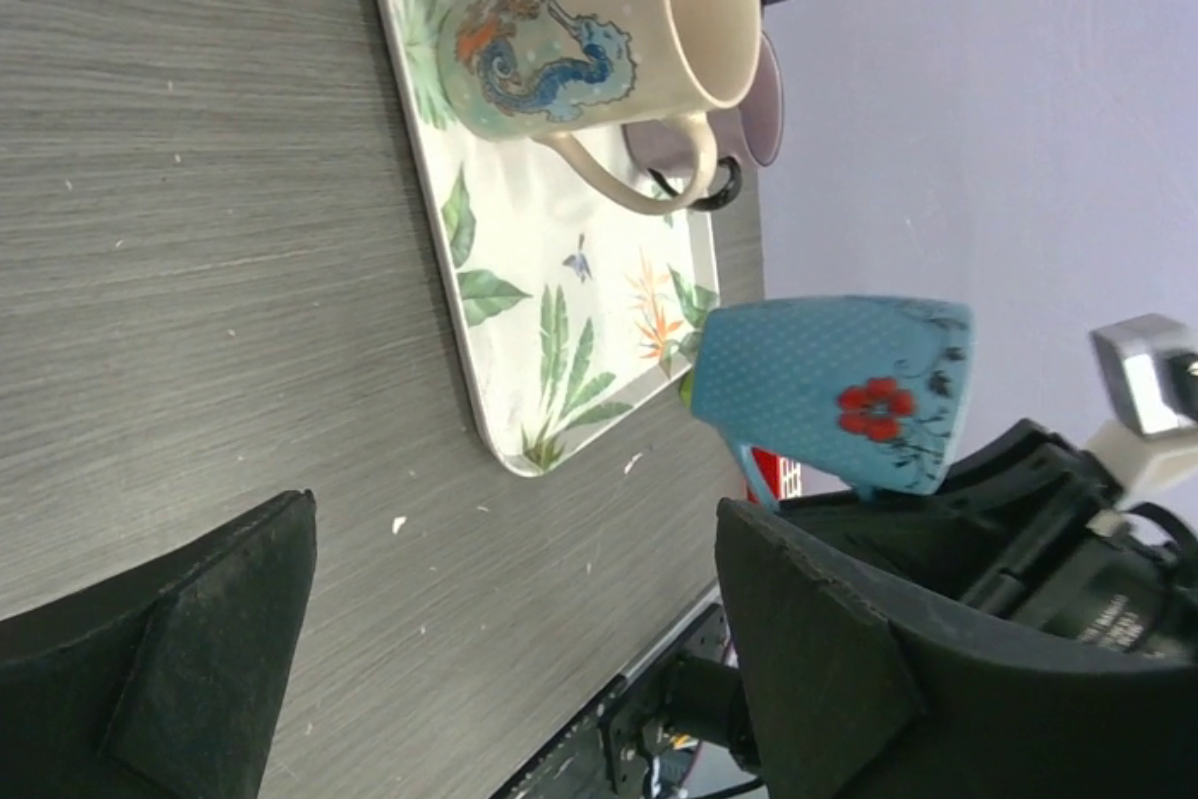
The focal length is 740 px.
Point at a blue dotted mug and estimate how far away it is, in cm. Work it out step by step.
Position in the image: (837, 391)
Endpoints: (691, 378), (968, 400)
Span in pixels = √((968 - 691)² + (400 - 378)²) = 278 px
Real span ≈ 10.5 cm
Distance = focal length × real span / span in pixels = 740 × 10.5 / 278 = 27.9 cm
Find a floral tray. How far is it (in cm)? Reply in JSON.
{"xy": [556, 328], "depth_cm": 47.1}
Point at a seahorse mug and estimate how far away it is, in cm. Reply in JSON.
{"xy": [571, 59], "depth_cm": 32.6}
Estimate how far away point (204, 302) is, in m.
0.30
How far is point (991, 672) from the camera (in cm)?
6.2
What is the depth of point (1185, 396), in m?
0.26
